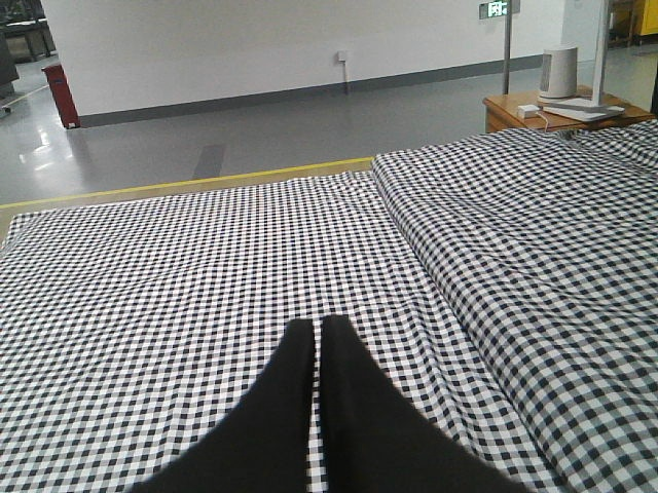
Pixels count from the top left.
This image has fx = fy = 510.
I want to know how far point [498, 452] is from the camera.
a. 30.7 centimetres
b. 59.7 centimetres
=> b
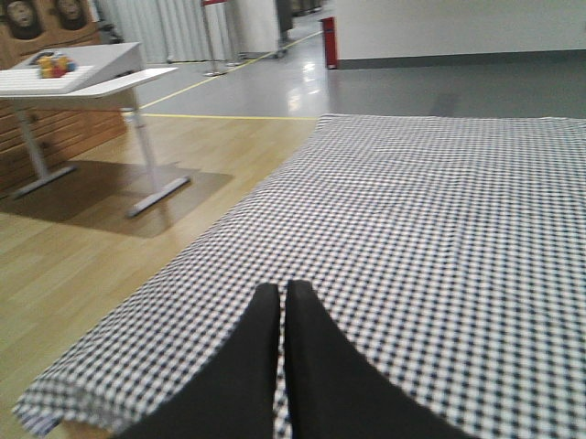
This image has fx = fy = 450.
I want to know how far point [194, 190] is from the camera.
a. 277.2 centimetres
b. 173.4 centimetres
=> a
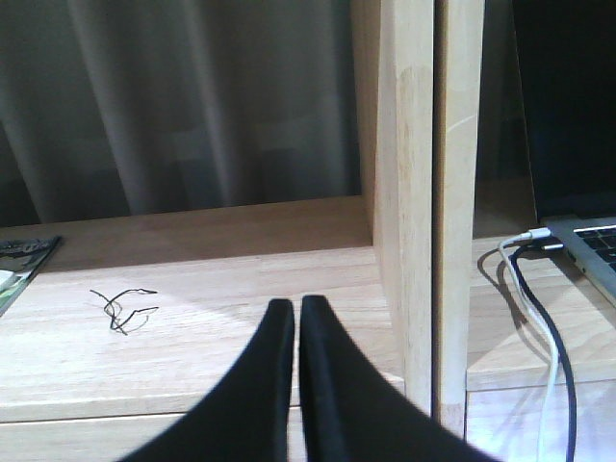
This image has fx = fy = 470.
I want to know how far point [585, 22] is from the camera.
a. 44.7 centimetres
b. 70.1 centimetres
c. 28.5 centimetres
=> a
